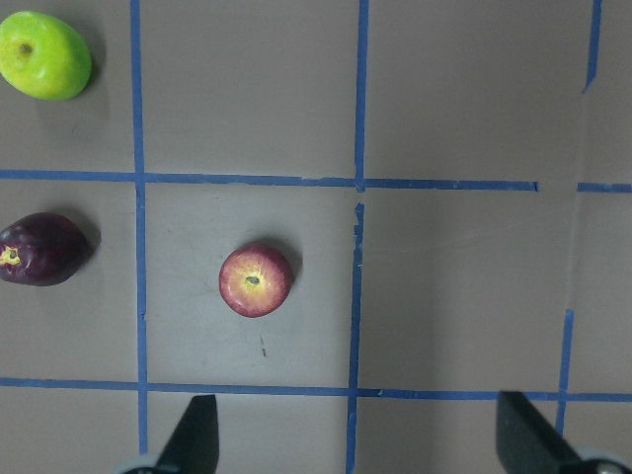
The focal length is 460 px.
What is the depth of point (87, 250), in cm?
50.9
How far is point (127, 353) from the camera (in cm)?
52.3
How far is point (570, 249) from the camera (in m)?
0.504
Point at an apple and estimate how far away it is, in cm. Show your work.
Location: (255, 274)
Edges: (229, 306), (280, 254)
Apparent size = sqrt((280 - 229)^2 + (306 - 254)^2) = 73 px
Physical size ≈ 7.3 cm
Depth = focal length * physical size / apparent size = 460 * 7.3 / 73 = 46.0 cm
